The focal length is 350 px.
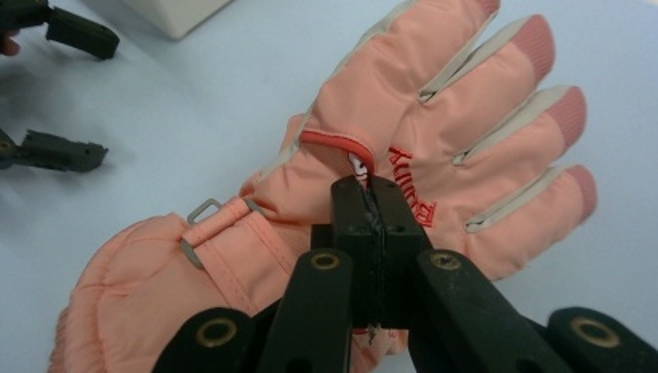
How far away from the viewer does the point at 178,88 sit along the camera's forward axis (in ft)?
0.84

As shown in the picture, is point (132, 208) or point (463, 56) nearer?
point (463, 56)

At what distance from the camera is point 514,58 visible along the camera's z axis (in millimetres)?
130

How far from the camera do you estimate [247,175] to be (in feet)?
0.76

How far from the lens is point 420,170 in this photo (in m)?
0.13

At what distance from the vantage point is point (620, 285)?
7.90 inches

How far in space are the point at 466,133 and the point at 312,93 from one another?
145 millimetres

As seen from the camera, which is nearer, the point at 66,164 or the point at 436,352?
the point at 436,352

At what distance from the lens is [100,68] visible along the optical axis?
0.864ft

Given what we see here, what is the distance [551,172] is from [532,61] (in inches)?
1.80

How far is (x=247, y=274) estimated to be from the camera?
0.340 ft

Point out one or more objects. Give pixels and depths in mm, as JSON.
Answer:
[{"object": "pink glove", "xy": [410, 130], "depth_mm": 127}]

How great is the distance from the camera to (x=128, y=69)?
26.3 centimetres

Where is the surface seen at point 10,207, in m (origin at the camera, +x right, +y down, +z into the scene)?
(-0.202, 0.013, 0.221)

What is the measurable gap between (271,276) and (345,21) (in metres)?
0.24

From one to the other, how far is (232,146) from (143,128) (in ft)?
0.22

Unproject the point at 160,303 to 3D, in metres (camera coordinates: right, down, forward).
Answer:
(-0.045, 0.032, 0.094)

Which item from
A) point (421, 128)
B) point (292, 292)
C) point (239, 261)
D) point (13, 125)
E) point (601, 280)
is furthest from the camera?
point (13, 125)
